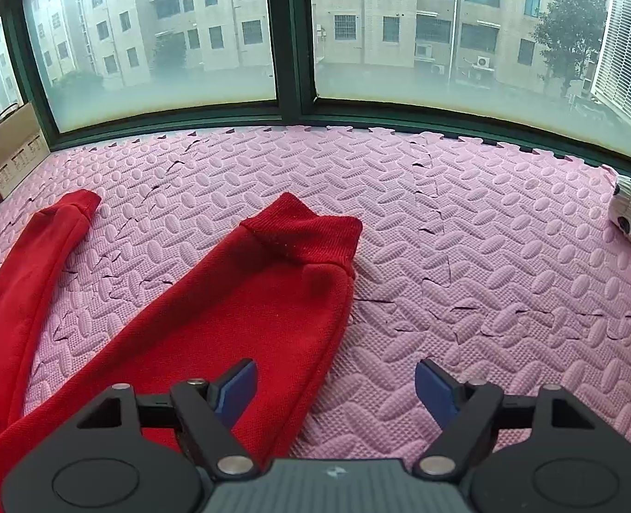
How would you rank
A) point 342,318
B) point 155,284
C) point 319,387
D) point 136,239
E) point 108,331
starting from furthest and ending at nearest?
point 136,239, point 155,284, point 108,331, point 342,318, point 319,387

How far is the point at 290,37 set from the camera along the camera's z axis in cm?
37.9

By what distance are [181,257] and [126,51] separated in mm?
471

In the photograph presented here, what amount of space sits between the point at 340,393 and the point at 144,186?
1.076 feet

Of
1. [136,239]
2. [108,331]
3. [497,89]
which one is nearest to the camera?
[108,331]

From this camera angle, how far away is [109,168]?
0.417 meters

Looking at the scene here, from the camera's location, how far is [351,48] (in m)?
0.412

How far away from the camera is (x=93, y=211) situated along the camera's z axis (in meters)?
0.329

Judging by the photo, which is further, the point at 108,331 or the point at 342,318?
the point at 108,331

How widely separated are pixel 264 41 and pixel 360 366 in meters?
0.460

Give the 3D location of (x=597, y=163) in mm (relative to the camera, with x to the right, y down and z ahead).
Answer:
(421, -152, 373)

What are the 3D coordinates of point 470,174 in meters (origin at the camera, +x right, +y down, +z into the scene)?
(0.164, -0.090, 0.335)

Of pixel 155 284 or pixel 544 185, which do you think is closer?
pixel 155 284

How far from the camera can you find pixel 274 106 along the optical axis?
18.95 inches

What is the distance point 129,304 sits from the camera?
0.790ft

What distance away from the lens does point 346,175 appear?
0.340 m

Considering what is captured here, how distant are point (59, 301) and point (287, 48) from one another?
393 mm

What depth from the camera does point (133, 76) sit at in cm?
49.6

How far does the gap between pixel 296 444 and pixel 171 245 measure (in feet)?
0.670

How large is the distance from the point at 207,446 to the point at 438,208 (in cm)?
28.4

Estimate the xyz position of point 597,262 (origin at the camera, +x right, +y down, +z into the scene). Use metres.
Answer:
(0.253, 0.000, 0.233)

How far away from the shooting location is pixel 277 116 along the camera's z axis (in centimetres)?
47.1
